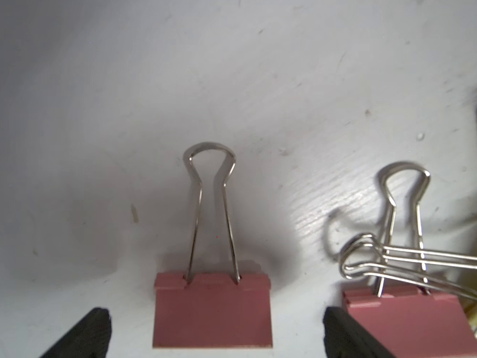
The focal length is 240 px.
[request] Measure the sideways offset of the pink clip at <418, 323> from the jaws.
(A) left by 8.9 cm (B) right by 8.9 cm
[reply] B
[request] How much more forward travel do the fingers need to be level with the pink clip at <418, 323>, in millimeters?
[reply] 6 mm
